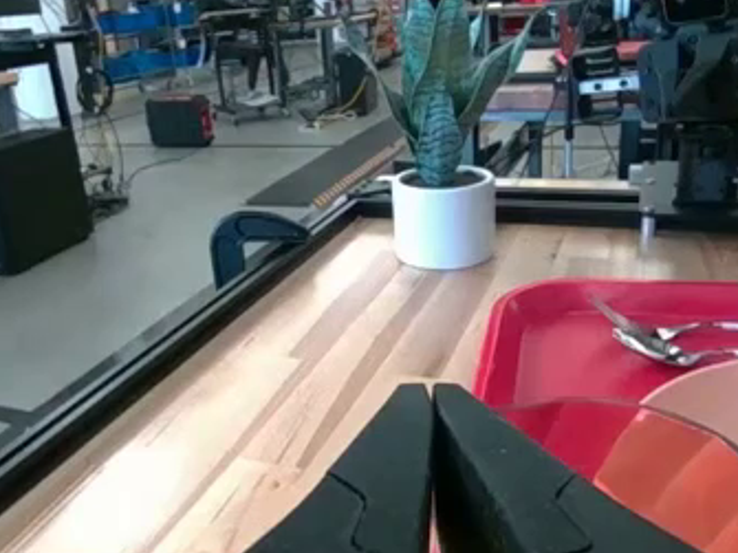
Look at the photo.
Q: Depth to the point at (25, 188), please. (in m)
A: The point at (25, 188) sits about 3.508 metres away.
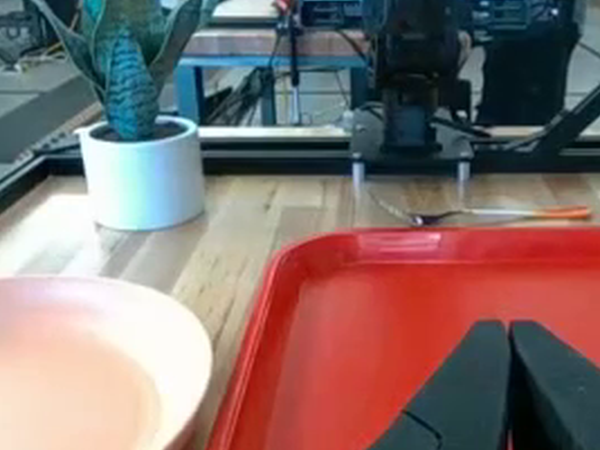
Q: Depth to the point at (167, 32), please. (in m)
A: The point at (167, 32) sits about 0.623 metres away.
